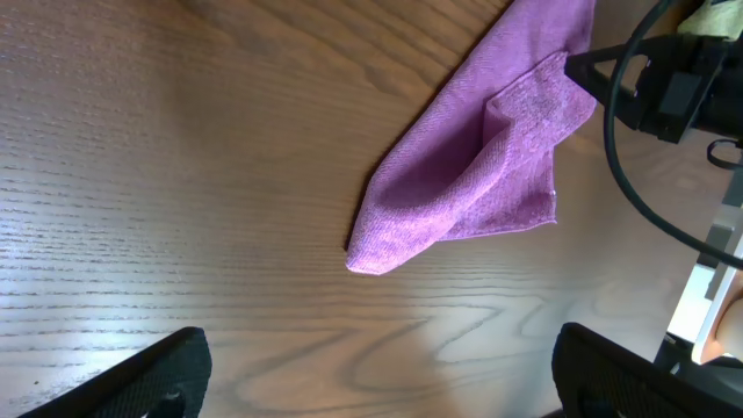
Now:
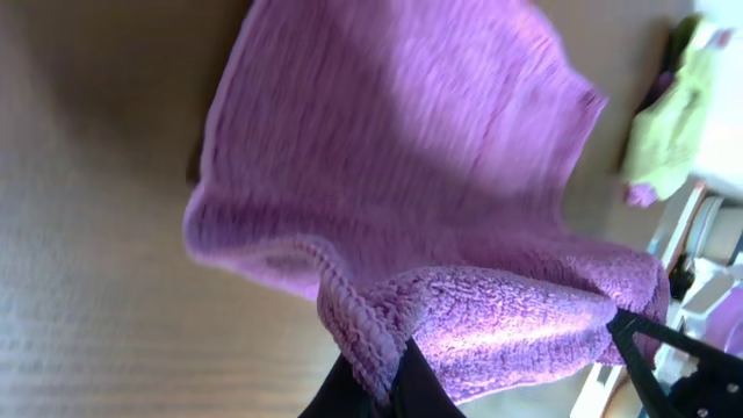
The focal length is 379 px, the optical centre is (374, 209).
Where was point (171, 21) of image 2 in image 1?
[253, 97]
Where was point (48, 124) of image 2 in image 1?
[209, 170]
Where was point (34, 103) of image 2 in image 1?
[202, 162]
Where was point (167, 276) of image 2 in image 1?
[281, 241]
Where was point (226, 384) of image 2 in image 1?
[328, 304]
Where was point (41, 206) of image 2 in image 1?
[214, 212]
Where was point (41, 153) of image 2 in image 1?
[209, 186]
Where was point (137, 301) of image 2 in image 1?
[268, 257]
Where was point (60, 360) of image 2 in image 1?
[238, 292]
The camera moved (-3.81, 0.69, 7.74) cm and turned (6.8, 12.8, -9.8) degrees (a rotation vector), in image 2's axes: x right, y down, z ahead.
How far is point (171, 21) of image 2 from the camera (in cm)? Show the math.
Match in image 1: (253, 97)
Lens distortion: small
With the camera's turn undone = (253, 97) rotated by (-6.8, -12.8, 9.8) degrees = (176, 109)
Disparity in y = 109 − 21 = 88 px
Pixels from centre = 109 − 209 = -100 px
Depth = (focal length × move down − pixels from centre × move ahead) / disparity = (379 × 0.69 − (-100) × 7.74) / 88 = (261.51 − (-774)) / 88 = 1035.51 / 88 = 11.8 cm
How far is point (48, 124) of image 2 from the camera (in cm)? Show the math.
Match in image 1: (209, 170)
Lens distortion: small
With the camera's turn undone = (209, 170) rotated by (-6.8, -12.8, 9.8) degrees = (105, 174)
Disparity in x = 105 − 48 = 57 px
Pixels from centre = 105 − 374 = -269 px
Depth = (focal length × move right − pixels from centre × move ahead) / disparity = (379 × (-3.81) − (-269) × 7.74) / 57 = (-1443.99 − (-2082.06)) / 57 = 638.07 / 57 = 11.2 cm
